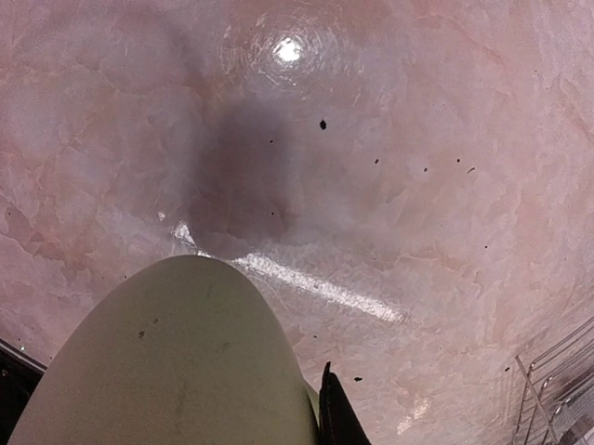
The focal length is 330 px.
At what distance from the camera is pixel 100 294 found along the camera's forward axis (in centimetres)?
18.7

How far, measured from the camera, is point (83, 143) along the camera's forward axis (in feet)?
0.50

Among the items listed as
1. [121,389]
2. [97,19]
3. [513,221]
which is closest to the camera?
[121,389]

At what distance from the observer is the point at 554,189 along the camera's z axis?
0.607ft

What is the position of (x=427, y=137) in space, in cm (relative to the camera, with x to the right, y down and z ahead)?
(7.1, -4.7, 16.7)

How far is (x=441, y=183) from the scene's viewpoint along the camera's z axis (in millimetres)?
177

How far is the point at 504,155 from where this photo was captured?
17.3 centimetres

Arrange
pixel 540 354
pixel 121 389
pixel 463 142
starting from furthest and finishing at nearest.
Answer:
pixel 540 354 → pixel 463 142 → pixel 121 389

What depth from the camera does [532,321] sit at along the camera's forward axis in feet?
0.76

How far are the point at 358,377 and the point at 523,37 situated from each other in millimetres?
264

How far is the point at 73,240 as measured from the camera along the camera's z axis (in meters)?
0.17

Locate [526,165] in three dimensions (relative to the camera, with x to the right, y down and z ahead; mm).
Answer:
(150, -37, 177)

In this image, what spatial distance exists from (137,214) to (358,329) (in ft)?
0.51

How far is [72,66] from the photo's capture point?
136 mm

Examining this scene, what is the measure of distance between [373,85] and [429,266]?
0.12 metres

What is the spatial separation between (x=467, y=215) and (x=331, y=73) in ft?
0.39

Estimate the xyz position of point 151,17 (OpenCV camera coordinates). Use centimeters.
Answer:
(-7.3, -10.4, 13.2)

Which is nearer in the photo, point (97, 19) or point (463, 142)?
point (97, 19)

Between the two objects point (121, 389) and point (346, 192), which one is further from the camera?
point (346, 192)

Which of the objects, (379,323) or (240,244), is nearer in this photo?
(240,244)

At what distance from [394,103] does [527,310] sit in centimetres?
21.0

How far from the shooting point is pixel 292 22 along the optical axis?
141 mm

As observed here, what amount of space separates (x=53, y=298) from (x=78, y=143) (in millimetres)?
116
